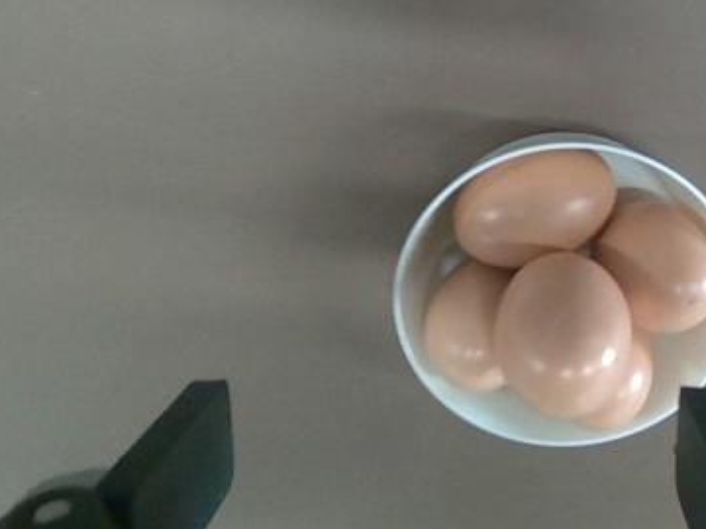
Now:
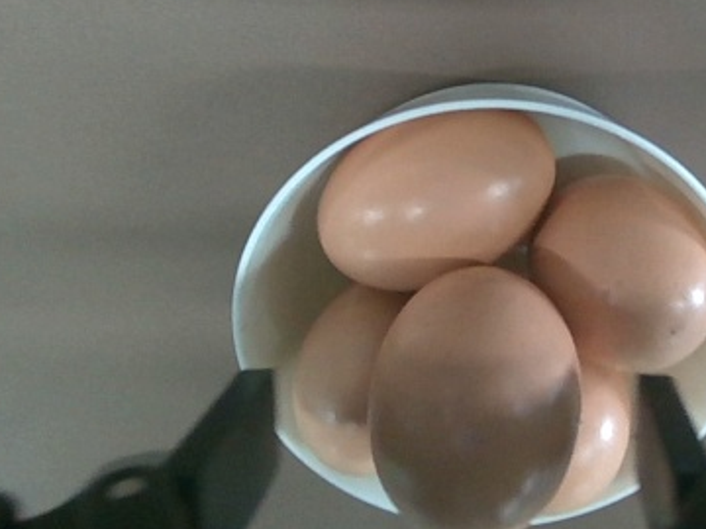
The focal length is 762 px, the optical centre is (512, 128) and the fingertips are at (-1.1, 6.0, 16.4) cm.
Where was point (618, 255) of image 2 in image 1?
[658, 252]
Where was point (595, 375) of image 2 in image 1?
[637, 333]
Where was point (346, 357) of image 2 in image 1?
[469, 310]
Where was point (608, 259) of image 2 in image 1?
[651, 254]
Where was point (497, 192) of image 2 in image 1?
[577, 206]
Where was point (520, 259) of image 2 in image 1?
[586, 253]
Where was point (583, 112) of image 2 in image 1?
[637, 155]
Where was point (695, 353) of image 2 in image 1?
[704, 320]
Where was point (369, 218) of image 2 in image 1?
[488, 217]
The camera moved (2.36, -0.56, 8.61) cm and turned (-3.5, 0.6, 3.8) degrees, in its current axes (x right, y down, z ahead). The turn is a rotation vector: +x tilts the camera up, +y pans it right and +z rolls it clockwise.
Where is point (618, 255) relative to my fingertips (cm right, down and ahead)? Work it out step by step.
Same point in image 1: (658, 252)
Lens distortion: small
Without the rotation = (658, 252) rotated by (3.5, -0.6, -3.8) degrees = (655, 195)
Disparity in y = 195 - 255 = -60 px
Pixels from centre = 195 - 128 = 67 px
Depth = (focal length * move down - pixels from centre * move ahead) / disparity = (762 * (-0.56) - 67 * 8.61) / (-60) = (-426.72 - 576.87) / (-60) = -1003.59 / (-60) = 16.7 cm
Right of the camera = (x - centre x) * depth / focal length = (618 - 512) * 16.7 / 762 = 2.3 cm
Down from the camera = (y - centre y) * depth / focal length = (255 - 128) * 16.7 / 762 = 2.8 cm
From the fingertips = (right, down, depth) - fingertips = (2.3, 2.8, 16.7) - (-1.1, 6.0, 16.4) = (3.4, -3.2, 0.3) cm
If I closed now, would that point be between the fingertips? no
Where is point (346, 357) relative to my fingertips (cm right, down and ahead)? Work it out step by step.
Same point in image 1: (469, 310)
Lens distortion: small
Without the rotation = (469, 310) rotated by (3.5, -0.6, -3.8) degrees = (472, 264)
Disparity in x = 472 - 346 = 126 px
Pixels from centre = 472 - 512 = -40 px
Depth = (focal length * move right - pixels from centre * move ahead) / disparity = (762 * 2.36 - (-40) * 8.61) / 126 = (1798.32 - (-344.4)) / 126 = 2142.72 / 126 = 17.0 cm
Right of the camera = (x - centre x) * depth / focal length = (346 - 512) * 17.0 / 762 = -3.7 cm
Down from the camera = (y - centre y) * depth / focal length = (357 - 128) * 17.0 / 762 = 5.1 cm
From the fingertips = (right, down, depth) - fingertips = (-3.7, 5.1, 17.0) - (-1.1, 6.0, 16.4) = (-2.6, -0.9, 0.6) cm
If I closed now, would that point be between the fingertips? maybe
